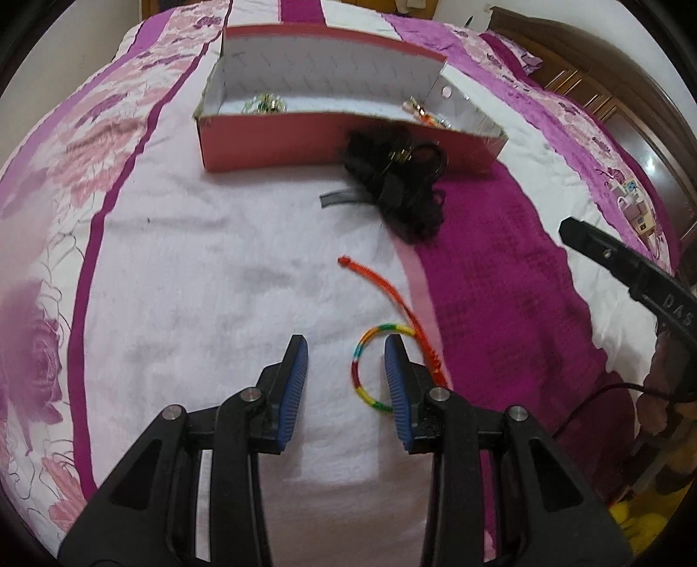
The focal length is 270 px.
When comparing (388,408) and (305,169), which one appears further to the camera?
(305,169)

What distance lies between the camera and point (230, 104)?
0.221m

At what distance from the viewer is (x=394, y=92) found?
0.289m

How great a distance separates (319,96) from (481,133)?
7.45 inches

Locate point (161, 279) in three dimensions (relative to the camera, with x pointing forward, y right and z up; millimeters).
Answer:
(123, -101, -1)

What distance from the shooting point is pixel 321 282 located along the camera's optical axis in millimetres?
141

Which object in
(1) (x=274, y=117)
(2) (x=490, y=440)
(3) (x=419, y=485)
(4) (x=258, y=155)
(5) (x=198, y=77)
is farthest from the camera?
(5) (x=198, y=77)

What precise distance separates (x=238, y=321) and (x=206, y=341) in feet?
0.064

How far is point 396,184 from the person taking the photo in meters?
0.135

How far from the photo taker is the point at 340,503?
9.2 centimetres

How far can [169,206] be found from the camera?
0.478 feet

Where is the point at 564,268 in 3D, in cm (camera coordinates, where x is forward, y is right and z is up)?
(19.1, 20.9, 1.0)

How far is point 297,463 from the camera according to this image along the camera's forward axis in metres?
0.100

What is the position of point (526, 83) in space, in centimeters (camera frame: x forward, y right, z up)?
(80.2, 87.8, 93.5)

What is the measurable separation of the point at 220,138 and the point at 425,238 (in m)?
0.150

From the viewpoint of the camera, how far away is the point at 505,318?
15.3 centimetres

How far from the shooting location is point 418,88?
286 mm

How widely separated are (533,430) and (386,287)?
0.335ft

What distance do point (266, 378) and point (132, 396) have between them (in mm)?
83

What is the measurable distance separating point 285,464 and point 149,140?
0.922 feet

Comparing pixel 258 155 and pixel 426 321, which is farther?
pixel 258 155

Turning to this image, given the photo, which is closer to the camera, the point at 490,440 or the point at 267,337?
the point at 490,440

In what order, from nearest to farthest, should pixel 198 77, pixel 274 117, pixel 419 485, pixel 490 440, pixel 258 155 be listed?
pixel 490 440 → pixel 419 485 → pixel 274 117 → pixel 258 155 → pixel 198 77
